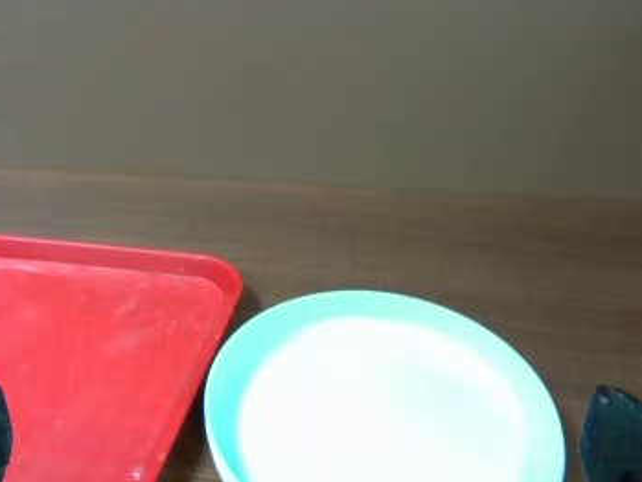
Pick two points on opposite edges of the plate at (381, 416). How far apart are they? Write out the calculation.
Real size ≈ 18.2 cm
Opposite edges: (205, 408), (554, 408)
Apparent size = 554 - 205 = 349 px
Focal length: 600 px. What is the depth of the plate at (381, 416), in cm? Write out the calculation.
Depth = focal length * real size / apparent size = 600 * 18.2 / 349 = 31.3 cm
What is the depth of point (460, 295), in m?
0.445
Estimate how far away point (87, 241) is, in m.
0.523
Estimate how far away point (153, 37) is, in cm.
60.1
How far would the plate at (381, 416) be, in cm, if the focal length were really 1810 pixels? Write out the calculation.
Depth = focal length * real size / apparent size = 1810 * 18.2 / 349 = 94.4 cm
